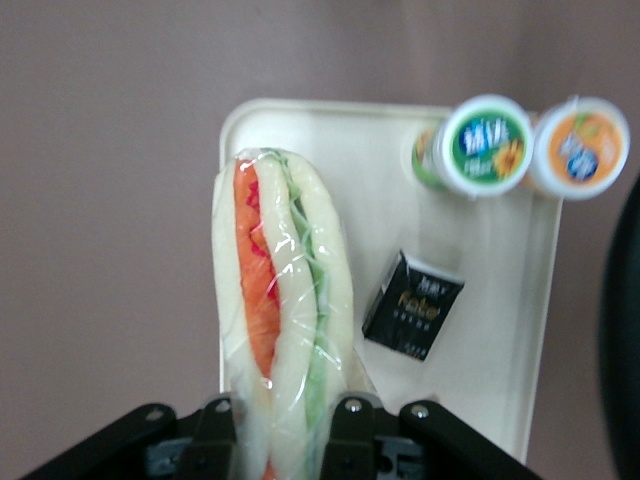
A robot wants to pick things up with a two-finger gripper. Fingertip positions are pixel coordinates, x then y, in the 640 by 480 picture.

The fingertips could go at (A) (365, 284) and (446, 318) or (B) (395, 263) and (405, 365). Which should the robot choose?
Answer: A

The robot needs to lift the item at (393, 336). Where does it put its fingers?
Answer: [[358, 287], [441, 341]]

